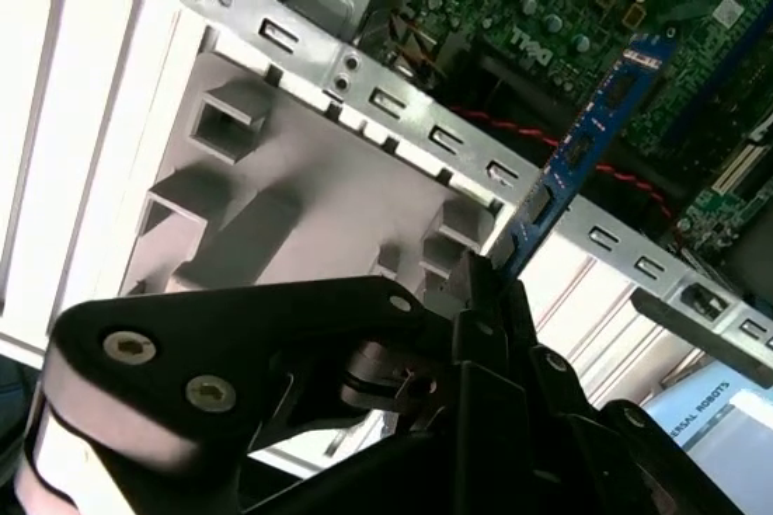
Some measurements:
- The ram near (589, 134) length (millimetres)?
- Roughly 69 millimetres at its longest.
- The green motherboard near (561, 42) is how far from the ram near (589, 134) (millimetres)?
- It comes to 196 millimetres.
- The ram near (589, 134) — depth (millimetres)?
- 144 millimetres or so.
